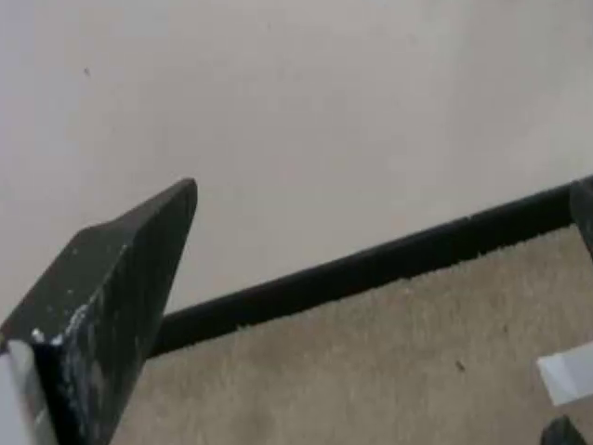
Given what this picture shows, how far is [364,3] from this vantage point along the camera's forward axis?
19.44 inches

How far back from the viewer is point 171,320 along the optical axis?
70.7cm

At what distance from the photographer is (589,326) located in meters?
0.517

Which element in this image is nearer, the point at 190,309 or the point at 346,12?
the point at 346,12

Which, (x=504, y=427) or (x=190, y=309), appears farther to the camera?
(x=190, y=309)

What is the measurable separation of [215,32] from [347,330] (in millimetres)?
343

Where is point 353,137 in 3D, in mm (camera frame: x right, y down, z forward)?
(73, -81, 569)

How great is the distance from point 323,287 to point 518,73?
0.343 m

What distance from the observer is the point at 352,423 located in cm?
55.2

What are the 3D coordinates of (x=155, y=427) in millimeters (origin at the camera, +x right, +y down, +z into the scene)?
(-190, 210, 652)

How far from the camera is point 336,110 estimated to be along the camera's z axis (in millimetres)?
552

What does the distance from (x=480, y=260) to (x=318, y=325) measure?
0.810 ft

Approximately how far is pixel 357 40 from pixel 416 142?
13.0 cm

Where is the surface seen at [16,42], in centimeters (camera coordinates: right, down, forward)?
(-30.7, -15.0, 52.7)

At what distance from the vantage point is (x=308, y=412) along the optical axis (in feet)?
1.913

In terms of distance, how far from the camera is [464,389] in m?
0.527

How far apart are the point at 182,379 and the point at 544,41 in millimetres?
597

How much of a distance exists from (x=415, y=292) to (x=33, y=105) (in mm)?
515

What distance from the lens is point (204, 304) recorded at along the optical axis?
695 mm

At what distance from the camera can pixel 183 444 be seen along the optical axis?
62.1 cm
